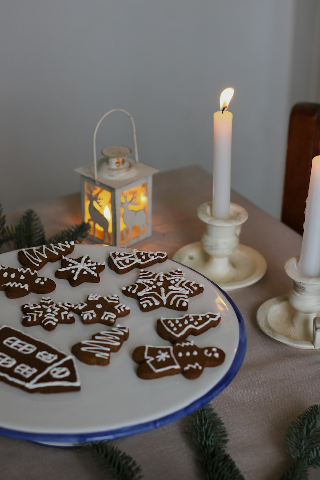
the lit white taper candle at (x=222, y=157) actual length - 162 millimeters
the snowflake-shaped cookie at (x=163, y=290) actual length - 87 millimeters
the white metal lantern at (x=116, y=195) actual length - 188 millimeters
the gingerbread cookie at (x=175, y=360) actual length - 85 millimeters
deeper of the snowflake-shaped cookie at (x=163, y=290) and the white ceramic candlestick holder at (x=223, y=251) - The white ceramic candlestick holder
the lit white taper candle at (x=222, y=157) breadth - 20 millimeters
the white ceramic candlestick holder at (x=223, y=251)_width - 119 millimeters
